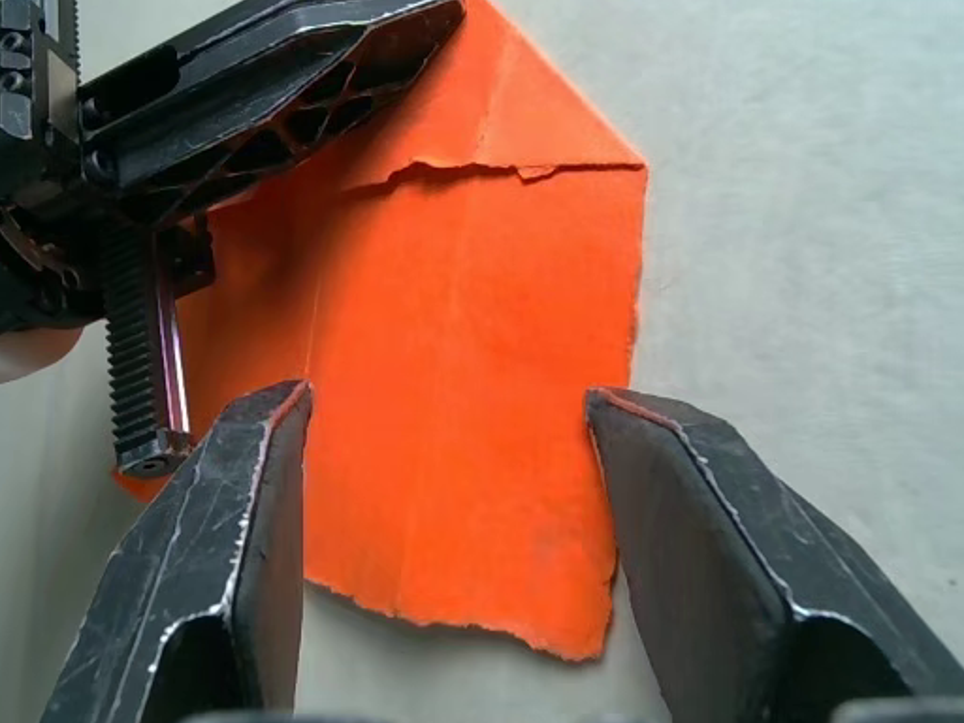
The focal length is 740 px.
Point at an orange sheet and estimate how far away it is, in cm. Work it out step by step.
Pixel: (441, 270)
Edge pixels: (383, 610), (428, 73)
Size in pixels = √((428 - 383)² + (610 - 73)²) = 539 px
Physical size ≈ 9.4 cm
Distance from the camera = focal length × physical size / size in pixels = 740 × 9.4 / 539 = 12.9 cm
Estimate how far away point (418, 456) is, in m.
0.122
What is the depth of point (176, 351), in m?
0.131
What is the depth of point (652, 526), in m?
0.081
